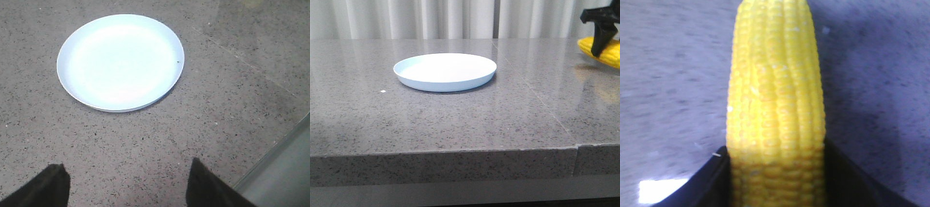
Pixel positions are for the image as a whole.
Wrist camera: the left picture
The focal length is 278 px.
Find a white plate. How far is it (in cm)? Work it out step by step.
Position in the image: (120, 104)
Edges: (56, 63), (183, 63)
Span in the image = 183 - 56 = 127 px
Physical span ≈ 18.3 cm
Distance from the camera = focal length * physical span / span in the image = 278 * 18.3 / 127 = 40.1 cm
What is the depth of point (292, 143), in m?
0.336
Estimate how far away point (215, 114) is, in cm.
36.3
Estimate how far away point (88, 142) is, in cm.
35.5
